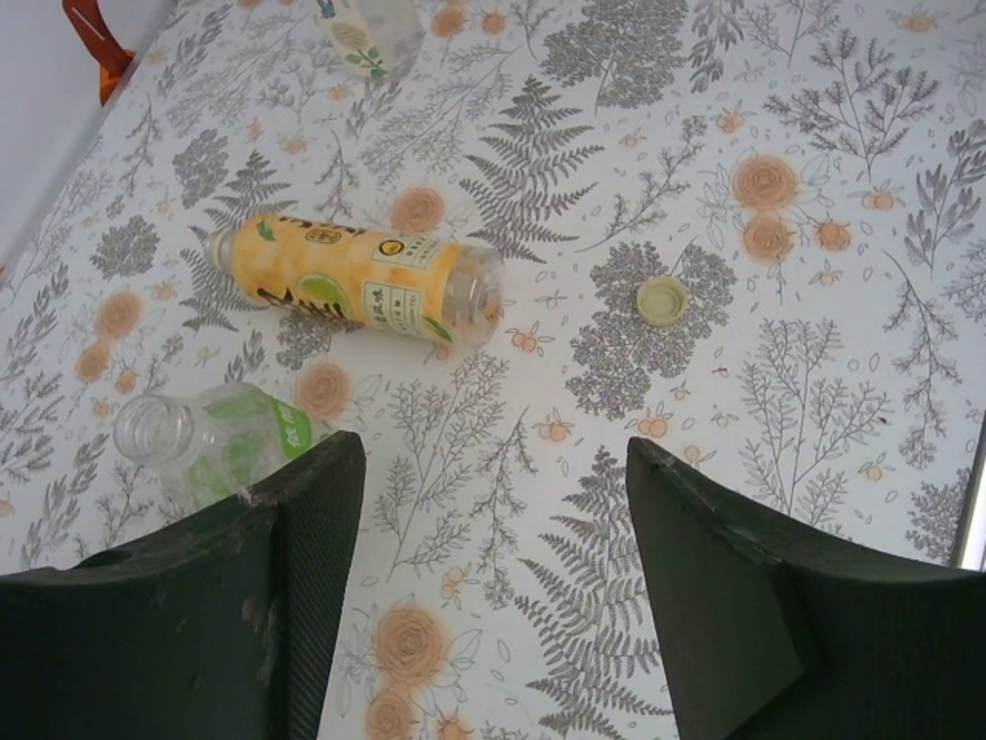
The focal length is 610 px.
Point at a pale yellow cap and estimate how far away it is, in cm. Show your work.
Location: (663, 296)
Opposite edges: (637, 301), (687, 301)
Span in pixels = 687 - 637 = 50 px
True span: about 3.1 cm
Distance = focal length * true span / span in pixels = 610 * 3.1 / 50 = 37.8 cm
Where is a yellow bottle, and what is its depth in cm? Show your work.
Location: (419, 285)
Opposite edges: (346, 318), (362, 230)
Span in pixels = sqrt((362 - 346)^2 + (318 - 230)^2) = 89 px
True span: about 5.6 cm
Distance = focal length * true span / span in pixels = 610 * 5.6 / 89 = 38.4 cm
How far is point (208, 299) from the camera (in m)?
0.459
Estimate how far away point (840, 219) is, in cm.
37.6
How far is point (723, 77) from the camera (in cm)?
42.3
